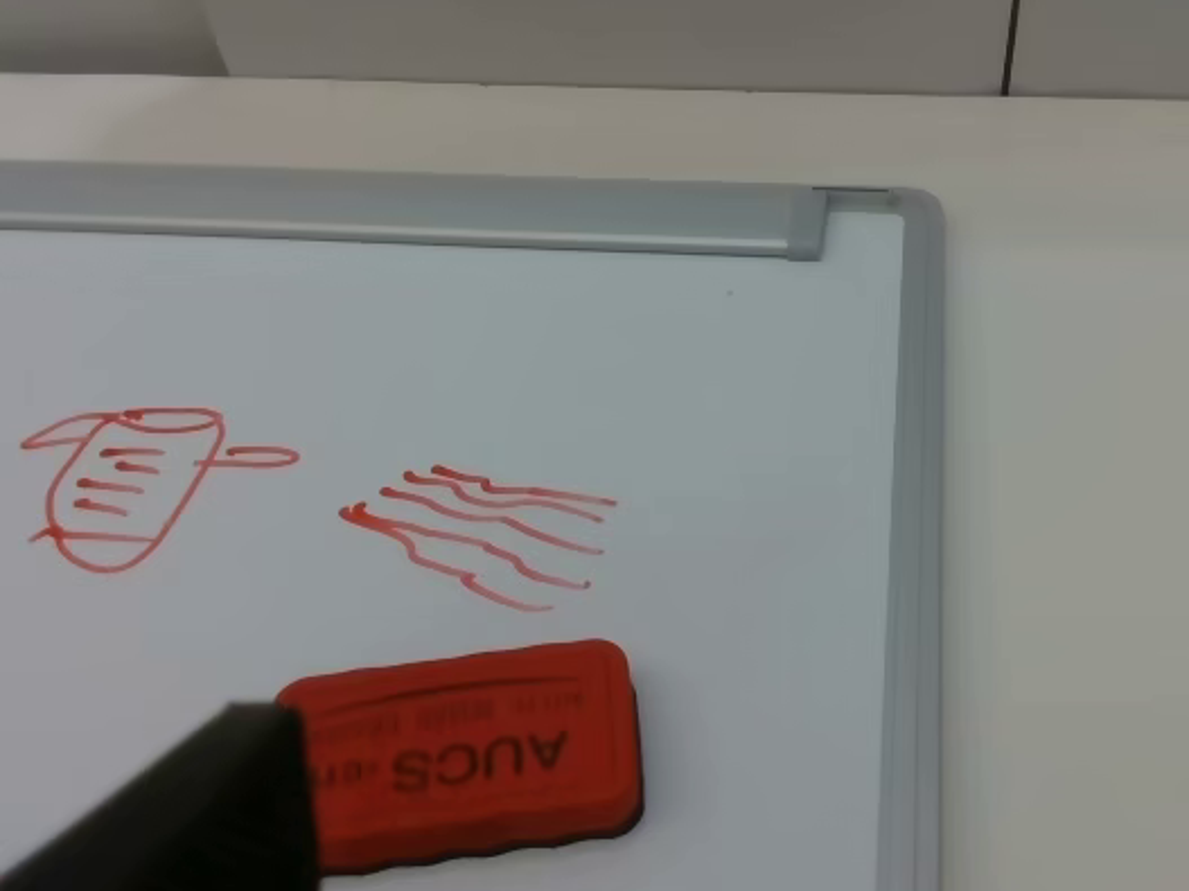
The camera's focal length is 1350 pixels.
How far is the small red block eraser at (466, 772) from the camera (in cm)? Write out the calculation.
Actual span ≈ 5.7 cm
Endpoints: (450, 659), (478, 855)
Span in pixels = sqrt((478 - 450)^2 + (855 - 659)^2) = 198 px
Depth = focal length * actual span / span in pixels = 1350 * 5.7 / 198 = 38.9 cm
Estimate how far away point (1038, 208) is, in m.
0.604
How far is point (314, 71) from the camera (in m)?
0.715
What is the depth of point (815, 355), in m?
0.534
